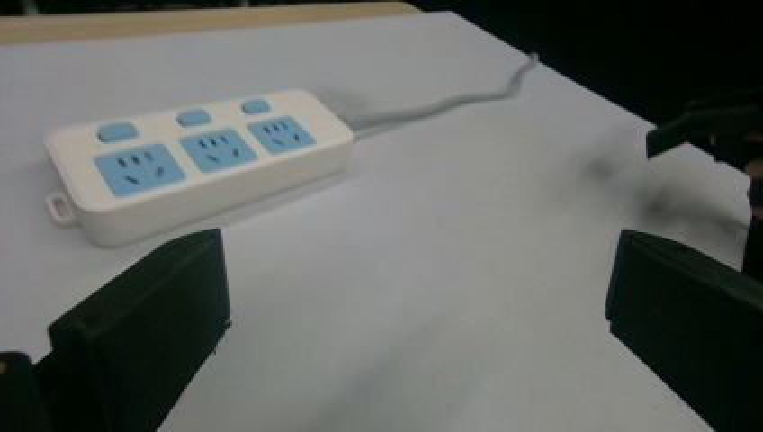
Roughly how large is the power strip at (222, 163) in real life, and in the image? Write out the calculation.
Physical size ≈ 15.7 cm
Edges: (65, 190), (349, 143)
Size in pixels = √((349 - 65)² + (190 - 143)²) = 288 px
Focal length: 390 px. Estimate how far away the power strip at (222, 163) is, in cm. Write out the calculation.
Distance = focal length · physical size / size in pixels = 390 · 15.7 / 288 = 21.3 cm
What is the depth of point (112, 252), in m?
0.20
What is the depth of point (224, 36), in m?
0.38
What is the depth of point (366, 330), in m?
0.21
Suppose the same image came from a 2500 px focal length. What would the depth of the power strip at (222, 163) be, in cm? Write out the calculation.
Distance = focal length · physical size / size in pixels = 2500 · 15.7 / 288 = 136.3 cm
